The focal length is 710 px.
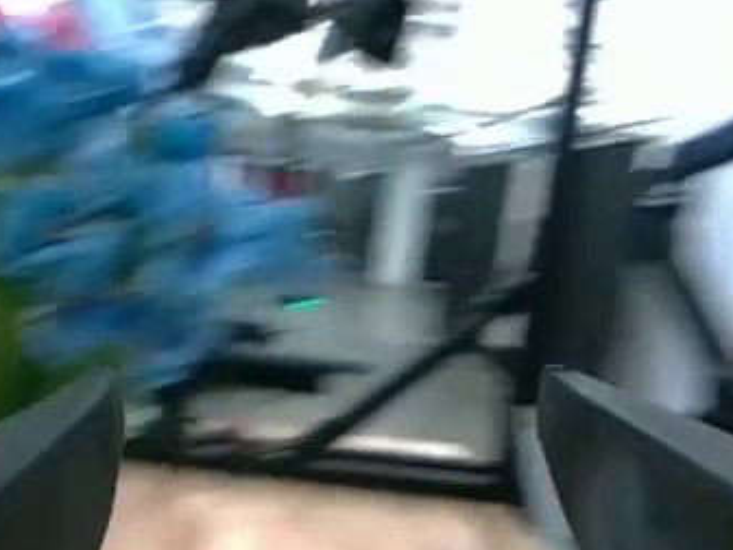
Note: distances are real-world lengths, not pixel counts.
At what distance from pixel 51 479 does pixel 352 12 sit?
45.2 cm

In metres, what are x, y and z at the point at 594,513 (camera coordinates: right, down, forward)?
(0.029, 0.031, 0.096)

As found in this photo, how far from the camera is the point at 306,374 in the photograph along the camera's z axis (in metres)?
1.017

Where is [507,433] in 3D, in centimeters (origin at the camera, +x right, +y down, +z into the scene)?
(14.2, 16.5, 75.9)

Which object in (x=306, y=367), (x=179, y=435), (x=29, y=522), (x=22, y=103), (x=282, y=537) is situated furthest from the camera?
(x=306, y=367)

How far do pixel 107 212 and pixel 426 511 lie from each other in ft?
1.911

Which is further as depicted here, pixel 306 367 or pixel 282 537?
pixel 306 367

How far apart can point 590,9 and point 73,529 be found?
0.735m

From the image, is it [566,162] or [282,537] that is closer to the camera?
[282,537]

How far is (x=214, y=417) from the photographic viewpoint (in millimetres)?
811

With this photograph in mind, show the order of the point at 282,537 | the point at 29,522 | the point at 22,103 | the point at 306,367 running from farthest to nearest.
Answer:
the point at 306,367
the point at 282,537
the point at 22,103
the point at 29,522

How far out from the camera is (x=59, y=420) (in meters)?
0.080

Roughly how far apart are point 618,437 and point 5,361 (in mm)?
179

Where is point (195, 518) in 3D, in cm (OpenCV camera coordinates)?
(-14.7, 20.9, 59.0)

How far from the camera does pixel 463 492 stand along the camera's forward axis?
2.483 feet

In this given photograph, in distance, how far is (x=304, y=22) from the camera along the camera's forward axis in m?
0.482

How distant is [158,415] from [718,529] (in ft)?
2.269

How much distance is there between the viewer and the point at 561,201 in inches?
28.93

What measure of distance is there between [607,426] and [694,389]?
2.654 ft

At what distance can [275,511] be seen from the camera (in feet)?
2.076

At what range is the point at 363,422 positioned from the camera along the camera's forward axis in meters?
0.731

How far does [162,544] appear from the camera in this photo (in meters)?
0.533

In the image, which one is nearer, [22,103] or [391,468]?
[22,103]
